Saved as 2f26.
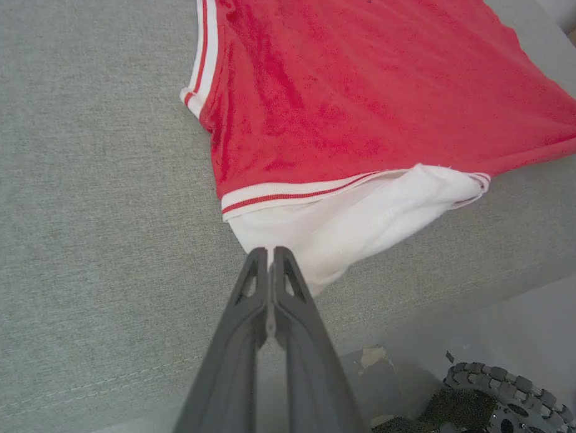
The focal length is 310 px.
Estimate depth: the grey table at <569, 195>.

14 inches.

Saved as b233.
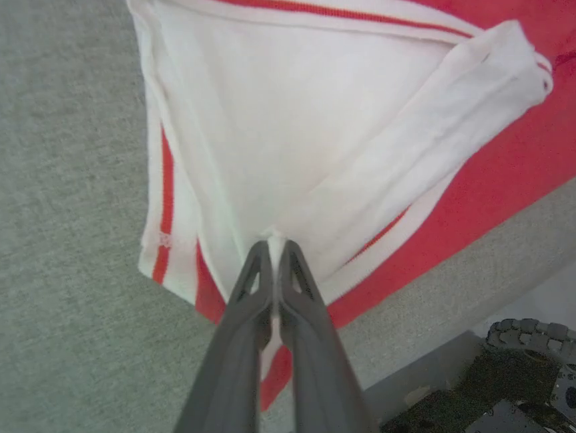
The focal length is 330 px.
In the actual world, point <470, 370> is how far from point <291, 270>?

21 inches.

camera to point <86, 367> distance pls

4 inches.

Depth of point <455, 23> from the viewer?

6 inches.

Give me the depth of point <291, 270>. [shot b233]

4 inches.

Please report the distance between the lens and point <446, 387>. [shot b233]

19 inches.

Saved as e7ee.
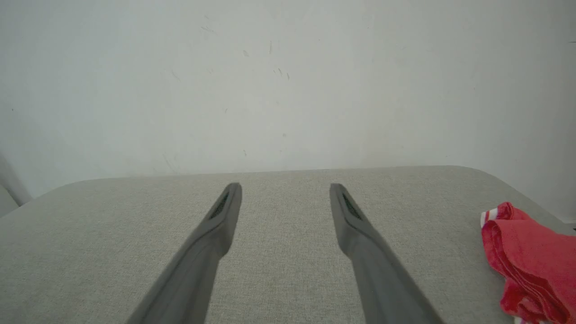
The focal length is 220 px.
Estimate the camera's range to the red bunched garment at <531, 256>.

9 inches.

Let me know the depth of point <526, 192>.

24 inches.

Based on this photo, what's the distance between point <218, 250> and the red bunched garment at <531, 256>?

13 inches.

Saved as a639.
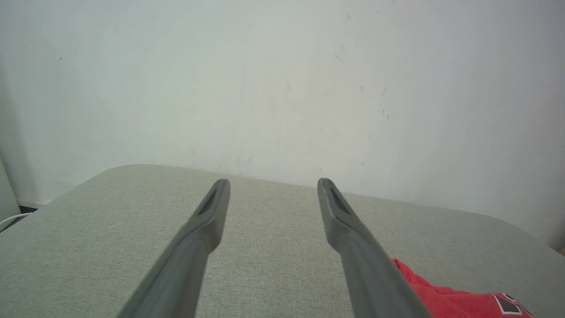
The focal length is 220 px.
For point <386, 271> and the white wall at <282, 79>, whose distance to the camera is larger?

The white wall at <282, 79>.

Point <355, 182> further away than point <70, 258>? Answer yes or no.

Yes.

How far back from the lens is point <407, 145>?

27 inches.

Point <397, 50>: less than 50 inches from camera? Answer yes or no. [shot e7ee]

Yes.

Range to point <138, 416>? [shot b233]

4 inches.

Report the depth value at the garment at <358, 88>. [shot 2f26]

11 inches.

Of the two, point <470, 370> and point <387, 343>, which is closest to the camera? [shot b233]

Point <387, 343>.

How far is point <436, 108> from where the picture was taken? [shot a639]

25 inches.

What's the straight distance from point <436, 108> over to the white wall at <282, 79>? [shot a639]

18 inches.

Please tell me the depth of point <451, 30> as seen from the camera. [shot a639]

22 inches.

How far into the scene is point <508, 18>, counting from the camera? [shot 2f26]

18 inches.

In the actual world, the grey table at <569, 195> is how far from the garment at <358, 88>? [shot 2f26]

12 inches.

